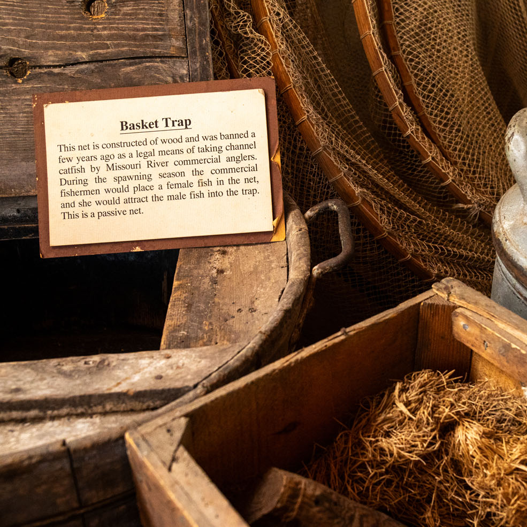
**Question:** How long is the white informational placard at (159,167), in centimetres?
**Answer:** 17.9 cm.

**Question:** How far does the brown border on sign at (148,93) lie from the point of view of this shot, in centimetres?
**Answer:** 73.5 cm.

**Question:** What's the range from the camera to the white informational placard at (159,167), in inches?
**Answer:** 28.6 in.

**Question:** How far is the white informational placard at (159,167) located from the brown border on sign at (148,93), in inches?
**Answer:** 2.5 in.

